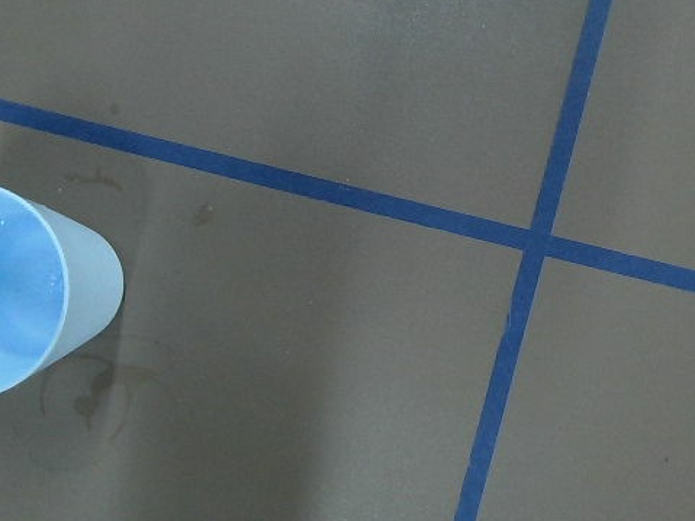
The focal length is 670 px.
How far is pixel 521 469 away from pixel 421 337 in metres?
0.077

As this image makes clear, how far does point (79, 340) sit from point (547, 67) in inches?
9.33

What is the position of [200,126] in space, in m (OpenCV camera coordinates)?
(-0.069, -0.063, 0.313)

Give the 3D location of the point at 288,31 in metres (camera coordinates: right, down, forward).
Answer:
(-0.028, -0.107, 0.311)

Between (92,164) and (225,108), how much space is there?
2.71 inches

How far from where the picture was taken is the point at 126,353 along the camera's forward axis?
1.042ft

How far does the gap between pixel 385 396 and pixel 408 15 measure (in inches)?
6.99

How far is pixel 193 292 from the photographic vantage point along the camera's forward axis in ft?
1.035

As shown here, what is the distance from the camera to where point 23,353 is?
295 millimetres

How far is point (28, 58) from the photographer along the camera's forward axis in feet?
1.036

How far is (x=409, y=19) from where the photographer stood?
0.309 metres

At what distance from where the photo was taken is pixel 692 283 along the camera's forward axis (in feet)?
1.009

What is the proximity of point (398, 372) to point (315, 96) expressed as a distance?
0.134 m

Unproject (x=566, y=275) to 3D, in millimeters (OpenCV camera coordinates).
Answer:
(101, 7, 309)

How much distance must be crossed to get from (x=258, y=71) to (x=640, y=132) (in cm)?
17.8

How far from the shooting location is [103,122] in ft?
1.035

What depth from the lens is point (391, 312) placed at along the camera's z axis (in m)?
0.312

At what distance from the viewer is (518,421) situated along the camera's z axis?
312 millimetres
